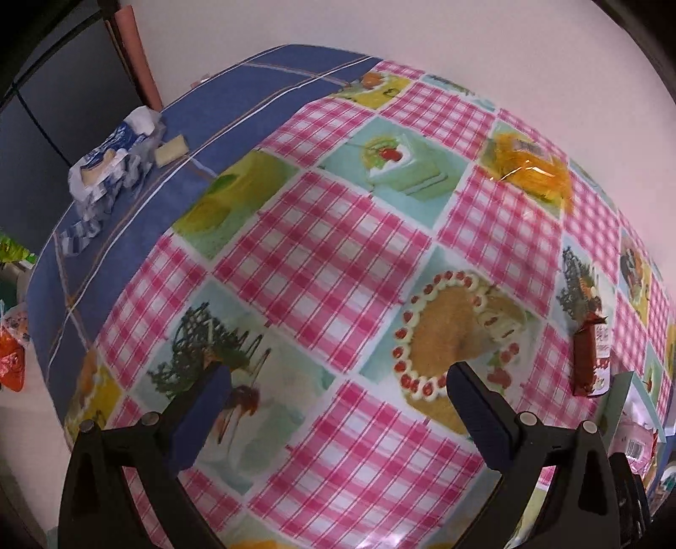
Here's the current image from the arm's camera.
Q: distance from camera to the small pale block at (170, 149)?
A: About 222 mm from the camera.
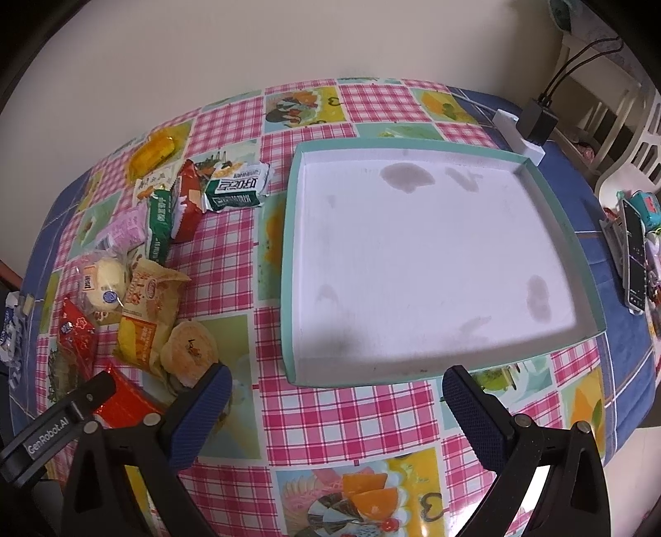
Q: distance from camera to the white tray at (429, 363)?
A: About 172 mm from the camera.
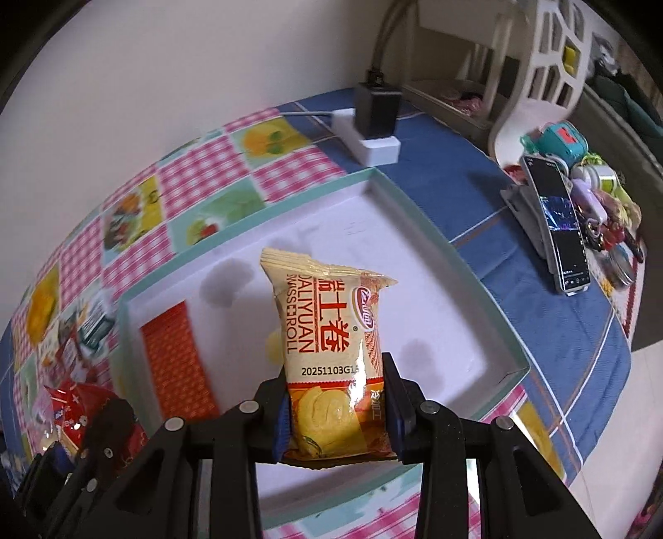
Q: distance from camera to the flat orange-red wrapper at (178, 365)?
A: About 179 mm from the camera.
